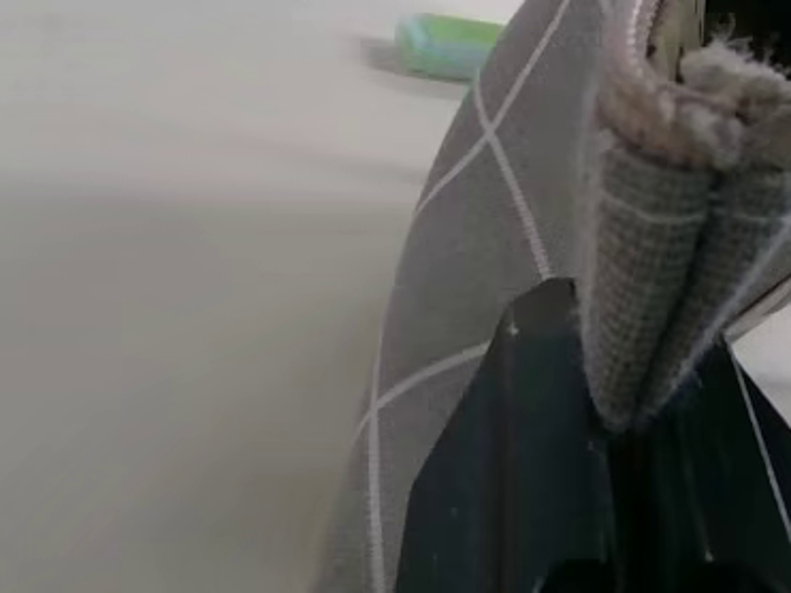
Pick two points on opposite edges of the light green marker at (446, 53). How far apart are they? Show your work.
Real size ≈ 2.4 cm
Edge pixels: (442, 80), (452, 15)
Apparent size = √((452 − 442)² + (80 − 15)²) = 66 px
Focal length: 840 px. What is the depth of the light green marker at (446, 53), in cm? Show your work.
Depth = focal length × real size ÷ apparent size = 840 × 2.4 ÷ 66 = 30.5 cm
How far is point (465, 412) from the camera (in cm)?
6.7
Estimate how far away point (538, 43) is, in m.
0.13
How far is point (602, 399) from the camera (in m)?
0.07
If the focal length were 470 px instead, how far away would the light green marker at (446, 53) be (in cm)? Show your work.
Depth = focal length × real size ÷ apparent size = 470 × 2.4 ÷ 66 = 17.1 cm
